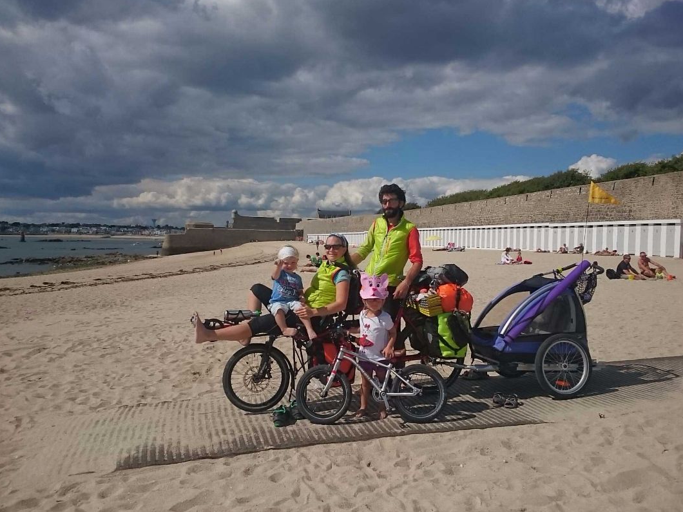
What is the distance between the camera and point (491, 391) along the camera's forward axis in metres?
5.20

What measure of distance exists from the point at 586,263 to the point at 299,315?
299 centimetres

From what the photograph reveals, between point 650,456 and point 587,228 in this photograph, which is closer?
point 650,456

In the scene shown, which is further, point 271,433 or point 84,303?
point 84,303

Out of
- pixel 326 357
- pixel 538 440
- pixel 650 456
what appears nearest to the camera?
pixel 650 456

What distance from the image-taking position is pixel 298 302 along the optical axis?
4472mm

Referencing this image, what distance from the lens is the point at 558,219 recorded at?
26.4 m

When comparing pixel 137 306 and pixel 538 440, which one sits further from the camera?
pixel 137 306

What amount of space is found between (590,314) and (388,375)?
690cm

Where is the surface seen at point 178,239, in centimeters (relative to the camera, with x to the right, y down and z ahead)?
(-2228, -228, 6706)

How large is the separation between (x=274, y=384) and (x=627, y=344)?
17.9ft

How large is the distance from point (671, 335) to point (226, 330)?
21.4 ft

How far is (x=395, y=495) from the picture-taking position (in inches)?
124

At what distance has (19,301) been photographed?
583 inches

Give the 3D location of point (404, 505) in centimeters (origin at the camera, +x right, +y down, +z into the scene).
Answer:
(39, 156, 304)

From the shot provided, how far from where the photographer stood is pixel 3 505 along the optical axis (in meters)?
2.60

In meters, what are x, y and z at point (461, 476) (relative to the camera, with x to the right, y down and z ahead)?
(0.81, 1.51, 3.33)

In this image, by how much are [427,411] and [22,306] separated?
43.4 feet

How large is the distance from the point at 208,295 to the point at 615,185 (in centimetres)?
1838

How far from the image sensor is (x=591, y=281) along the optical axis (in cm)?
513

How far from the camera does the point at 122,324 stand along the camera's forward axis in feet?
34.2

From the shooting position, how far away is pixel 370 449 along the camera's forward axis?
3.81m

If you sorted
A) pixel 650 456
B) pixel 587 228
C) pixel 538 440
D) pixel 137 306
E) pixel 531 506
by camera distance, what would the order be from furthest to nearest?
pixel 587 228 → pixel 137 306 → pixel 538 440 → pixel 531 506 → pixel 650 456
